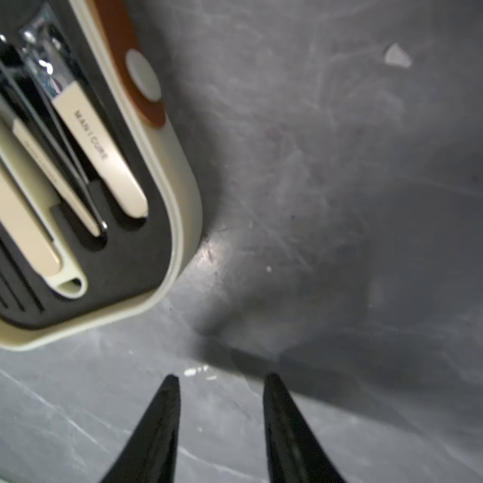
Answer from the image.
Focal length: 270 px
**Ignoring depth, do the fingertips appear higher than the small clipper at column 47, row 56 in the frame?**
no

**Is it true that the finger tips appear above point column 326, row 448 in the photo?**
yes

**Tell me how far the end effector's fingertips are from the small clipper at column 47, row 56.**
10.6 centimetres

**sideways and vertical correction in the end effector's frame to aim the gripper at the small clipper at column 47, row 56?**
4.1 centimetres left and 9.6 centimetres up

